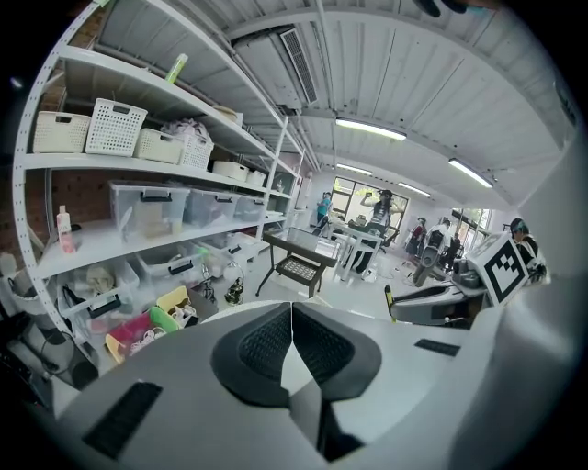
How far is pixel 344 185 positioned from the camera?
481.9 cm

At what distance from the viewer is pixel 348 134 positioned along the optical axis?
106.34 inches

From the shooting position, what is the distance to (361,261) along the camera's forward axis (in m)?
2.47

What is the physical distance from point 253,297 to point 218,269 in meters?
0.44

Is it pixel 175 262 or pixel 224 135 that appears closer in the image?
pixel 175 262

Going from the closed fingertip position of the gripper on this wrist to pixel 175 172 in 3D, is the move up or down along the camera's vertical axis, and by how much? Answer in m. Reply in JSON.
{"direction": "up", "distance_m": 0.419}

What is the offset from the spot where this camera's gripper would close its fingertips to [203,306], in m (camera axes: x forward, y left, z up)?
(0.679, 0.597, -0.415)

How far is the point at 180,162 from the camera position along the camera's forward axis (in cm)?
62.5

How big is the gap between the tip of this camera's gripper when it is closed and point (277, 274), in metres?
1.72

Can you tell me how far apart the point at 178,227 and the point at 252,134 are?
1.85m

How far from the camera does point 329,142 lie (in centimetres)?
346.7

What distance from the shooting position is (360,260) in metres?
2.47

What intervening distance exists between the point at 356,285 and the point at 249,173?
6.996 feet

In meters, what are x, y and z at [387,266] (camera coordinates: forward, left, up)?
(3.193, -2.539, -0.789)

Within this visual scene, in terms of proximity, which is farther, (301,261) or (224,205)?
(301,261)

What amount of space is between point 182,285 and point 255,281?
0.80m

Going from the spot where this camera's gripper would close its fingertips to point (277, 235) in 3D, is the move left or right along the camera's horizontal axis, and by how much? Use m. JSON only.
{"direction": "left", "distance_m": 0.124}

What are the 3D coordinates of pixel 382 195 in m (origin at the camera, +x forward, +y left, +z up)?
(2.164, -1.639, 0.750)

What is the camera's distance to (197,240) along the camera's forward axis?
3.332ft

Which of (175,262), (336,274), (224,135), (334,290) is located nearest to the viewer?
(175,262)

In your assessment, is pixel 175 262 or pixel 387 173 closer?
pixel 175 262

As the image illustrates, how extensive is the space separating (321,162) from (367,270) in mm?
4345

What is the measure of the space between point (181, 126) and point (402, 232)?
6534 mm

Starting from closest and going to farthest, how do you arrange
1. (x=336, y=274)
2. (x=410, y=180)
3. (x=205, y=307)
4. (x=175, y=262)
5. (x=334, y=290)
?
(x=175, y=262), (x=205, y=307), (x=334, y=290), (x=336, y=274), (x=410, y=180)

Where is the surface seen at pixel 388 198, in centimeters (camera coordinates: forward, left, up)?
(210.1, -170.5, 67.1)

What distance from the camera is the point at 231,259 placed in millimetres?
1138

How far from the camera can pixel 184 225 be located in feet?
2.88
